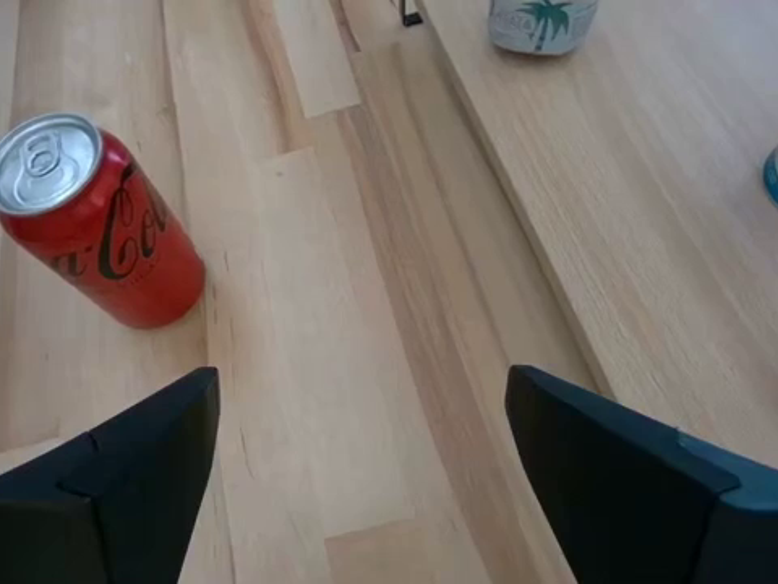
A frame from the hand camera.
What's the distance from my viewpoint to the red cola can near (85, 213) (cm)?
approximately 22 centimetres
Width across the red cola can near (85, 213), please. [cm]
approximately 6 centimetres
What is the real-world size of the red cola can near (85, 213) at its longest (cm)?
approximately 13 centimetres
